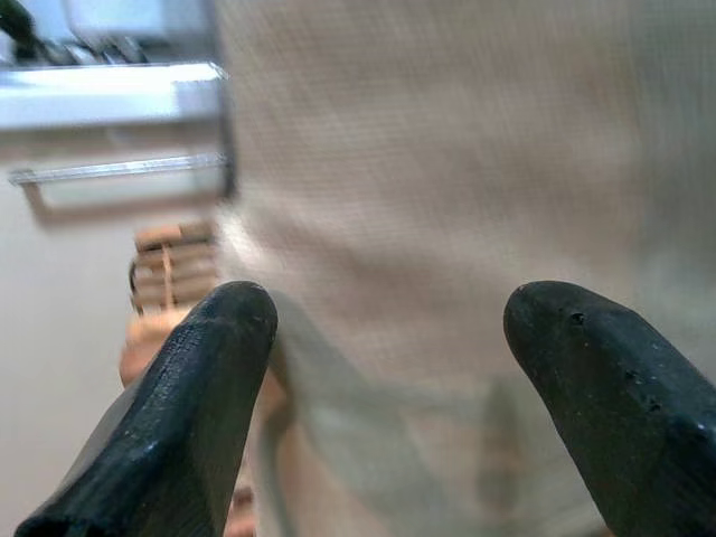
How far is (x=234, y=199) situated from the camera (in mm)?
106

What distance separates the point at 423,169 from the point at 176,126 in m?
0.469

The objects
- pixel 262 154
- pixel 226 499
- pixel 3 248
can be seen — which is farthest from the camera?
pixel 3 248

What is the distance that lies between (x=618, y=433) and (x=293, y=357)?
70 millimetres

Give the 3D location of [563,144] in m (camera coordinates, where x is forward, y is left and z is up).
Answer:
(0.103, -0.047, 0.028)

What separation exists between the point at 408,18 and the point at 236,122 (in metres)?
0.041

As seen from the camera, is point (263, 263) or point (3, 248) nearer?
point (263, 263)

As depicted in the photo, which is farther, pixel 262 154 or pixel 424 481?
pixel 424 481

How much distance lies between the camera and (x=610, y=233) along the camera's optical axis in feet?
0.389

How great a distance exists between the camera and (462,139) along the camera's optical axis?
0.095m

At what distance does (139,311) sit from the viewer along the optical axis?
39.7 centimetres

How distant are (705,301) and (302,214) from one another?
13.8cm

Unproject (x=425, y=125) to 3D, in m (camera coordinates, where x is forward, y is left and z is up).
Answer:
(0.092, -0.014, 0.029)

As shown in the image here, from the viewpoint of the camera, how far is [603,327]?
0.071 m

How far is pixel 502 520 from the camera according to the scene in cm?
14.9

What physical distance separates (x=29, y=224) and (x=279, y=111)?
0.518 m

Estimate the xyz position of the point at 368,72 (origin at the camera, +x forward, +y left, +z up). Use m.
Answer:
(0.086, -0.002, 0.037)

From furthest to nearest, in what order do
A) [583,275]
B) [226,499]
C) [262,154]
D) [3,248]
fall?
[3,248] → [583,275] → [262,154] → [226,499]

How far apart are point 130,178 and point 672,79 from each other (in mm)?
513

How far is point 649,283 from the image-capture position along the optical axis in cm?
13.2

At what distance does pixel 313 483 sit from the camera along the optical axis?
0.125 metres

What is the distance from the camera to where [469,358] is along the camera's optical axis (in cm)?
11.9

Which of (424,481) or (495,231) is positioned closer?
(495,231)
